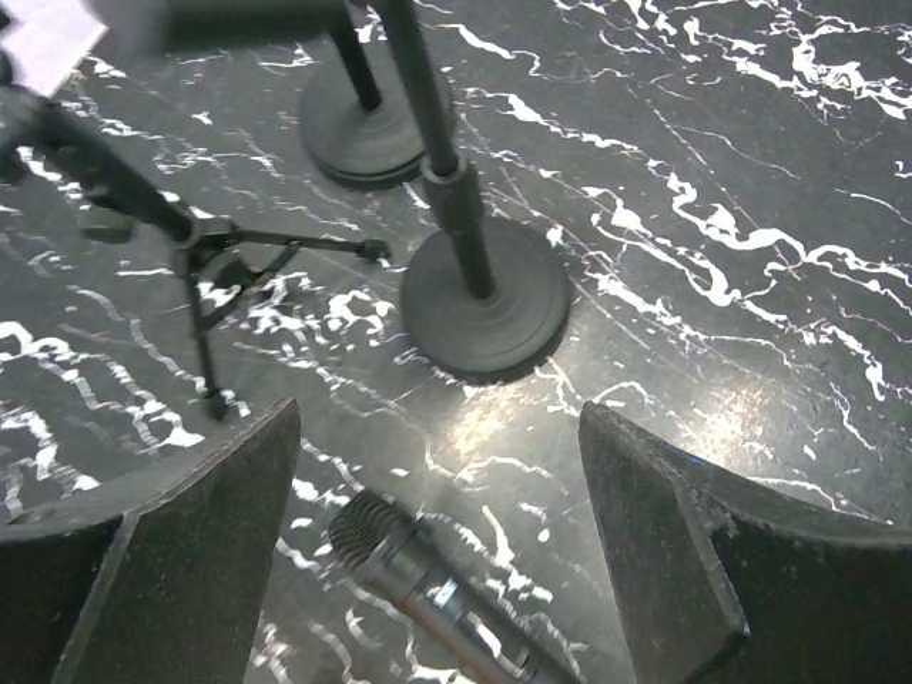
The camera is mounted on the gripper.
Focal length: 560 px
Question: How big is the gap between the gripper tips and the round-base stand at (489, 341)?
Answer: 206 mm

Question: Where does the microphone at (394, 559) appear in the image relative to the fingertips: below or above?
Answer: below

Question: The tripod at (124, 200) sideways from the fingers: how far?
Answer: left 138 mm

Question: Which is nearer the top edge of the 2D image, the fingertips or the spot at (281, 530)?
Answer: the fingertips

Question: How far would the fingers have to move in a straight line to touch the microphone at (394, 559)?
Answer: 174 mm

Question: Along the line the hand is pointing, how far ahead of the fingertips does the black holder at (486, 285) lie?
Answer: 163 mm

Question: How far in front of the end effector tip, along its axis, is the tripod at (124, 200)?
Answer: 121 mm

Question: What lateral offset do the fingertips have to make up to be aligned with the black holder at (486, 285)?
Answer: right 26 mm

